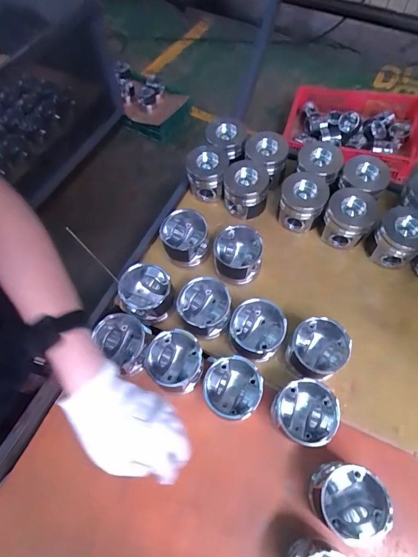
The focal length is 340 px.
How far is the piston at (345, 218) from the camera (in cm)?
72.6
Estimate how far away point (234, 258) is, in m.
0.65
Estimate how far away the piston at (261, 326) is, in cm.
62.1
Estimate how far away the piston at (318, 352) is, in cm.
59.9
